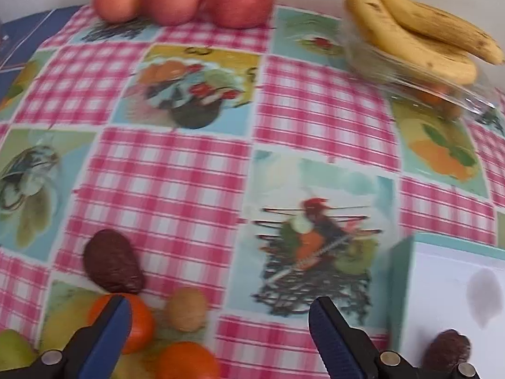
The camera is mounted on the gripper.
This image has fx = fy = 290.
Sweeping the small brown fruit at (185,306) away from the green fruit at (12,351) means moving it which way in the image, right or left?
right

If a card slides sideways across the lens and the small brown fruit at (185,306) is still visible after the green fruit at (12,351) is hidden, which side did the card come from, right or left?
left

